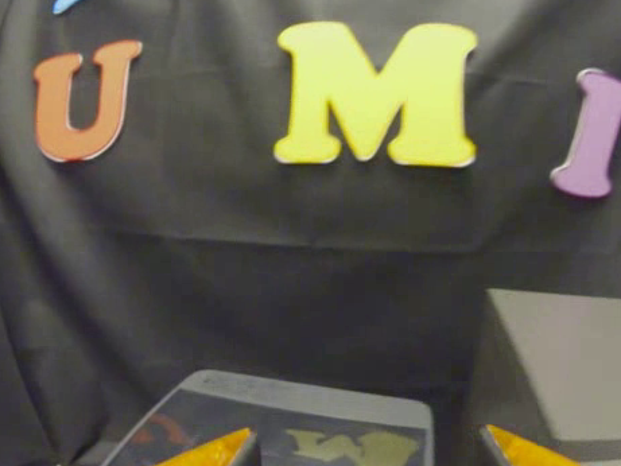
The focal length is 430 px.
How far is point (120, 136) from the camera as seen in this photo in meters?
0.865

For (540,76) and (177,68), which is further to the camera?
(177,68)

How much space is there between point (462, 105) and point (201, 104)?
1.639 feet

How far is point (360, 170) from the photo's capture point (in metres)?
0.784

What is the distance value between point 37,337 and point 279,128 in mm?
923

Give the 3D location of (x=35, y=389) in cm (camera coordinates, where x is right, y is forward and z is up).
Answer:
(-83.9, 100.4, -49.1)

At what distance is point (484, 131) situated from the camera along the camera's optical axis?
726 millimetres

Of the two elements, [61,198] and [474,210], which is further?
[61,198]

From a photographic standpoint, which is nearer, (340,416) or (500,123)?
(340,416)

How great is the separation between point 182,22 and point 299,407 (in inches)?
34.20

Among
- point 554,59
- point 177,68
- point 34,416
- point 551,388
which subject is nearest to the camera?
point 551,388

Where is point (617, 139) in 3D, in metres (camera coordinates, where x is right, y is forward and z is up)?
(0.582, 0.671, 0.228)

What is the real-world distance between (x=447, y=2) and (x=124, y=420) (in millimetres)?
1413

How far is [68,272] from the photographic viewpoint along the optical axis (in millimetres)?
943

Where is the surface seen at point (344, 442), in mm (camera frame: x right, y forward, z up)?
(34, 484, -300)

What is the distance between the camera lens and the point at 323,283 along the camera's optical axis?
842mm

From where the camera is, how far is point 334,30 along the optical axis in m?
0.734

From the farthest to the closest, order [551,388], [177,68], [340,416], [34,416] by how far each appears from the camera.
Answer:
[34,416] > [177,68] > [340,416] > [551,388]

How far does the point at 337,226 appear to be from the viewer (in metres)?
0.812

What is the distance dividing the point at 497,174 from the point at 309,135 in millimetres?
354

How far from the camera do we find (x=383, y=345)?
84.6 centimetres

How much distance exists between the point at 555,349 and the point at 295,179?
0.599 m

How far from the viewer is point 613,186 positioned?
69.3cm
